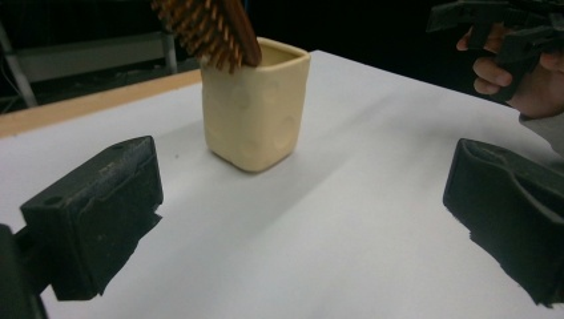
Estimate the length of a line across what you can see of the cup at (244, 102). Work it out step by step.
Physical size ~ 9.6 cm
Edge pixels: (202, 96), (301, 111)
Size in the image = sqrt((301 - 202)**2 + (111 - 96)**2) = 100 px
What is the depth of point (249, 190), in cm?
27.5
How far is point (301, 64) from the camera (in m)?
0.258
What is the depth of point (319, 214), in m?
0.259
